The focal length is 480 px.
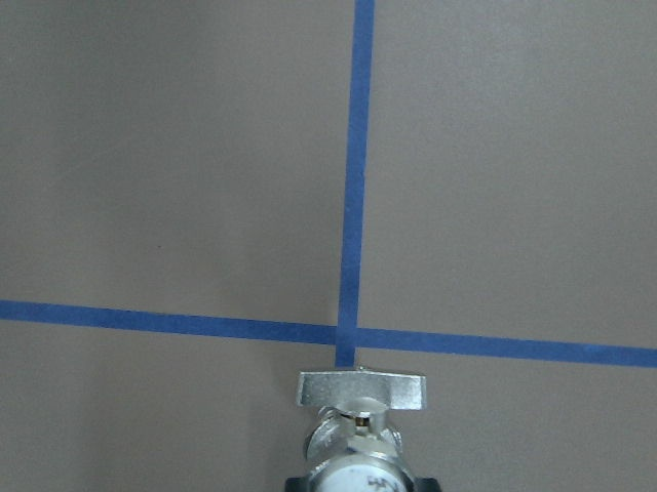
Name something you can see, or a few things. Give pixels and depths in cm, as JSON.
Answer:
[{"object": "PPR valve", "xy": [360, 436], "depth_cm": 18.5}]

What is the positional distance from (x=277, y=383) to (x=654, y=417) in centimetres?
19.6

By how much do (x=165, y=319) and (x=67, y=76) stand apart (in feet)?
0.44

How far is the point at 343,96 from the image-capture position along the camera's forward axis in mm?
244

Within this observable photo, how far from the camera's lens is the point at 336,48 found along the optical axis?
24.3 centimetres

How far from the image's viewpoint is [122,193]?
9.67 inches

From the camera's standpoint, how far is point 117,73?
0.24m

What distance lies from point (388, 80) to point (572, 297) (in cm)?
14.6

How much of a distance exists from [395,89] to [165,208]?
133 millimetres

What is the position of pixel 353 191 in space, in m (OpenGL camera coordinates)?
(0.013, 0.029, -0.245)

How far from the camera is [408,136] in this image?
9.61 inches

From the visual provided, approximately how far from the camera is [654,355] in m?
0.24

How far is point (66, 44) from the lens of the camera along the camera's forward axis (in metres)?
0.24

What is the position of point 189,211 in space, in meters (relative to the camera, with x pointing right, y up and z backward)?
(-0.072, 0.019, -0.245)

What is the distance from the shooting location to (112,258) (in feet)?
0.81
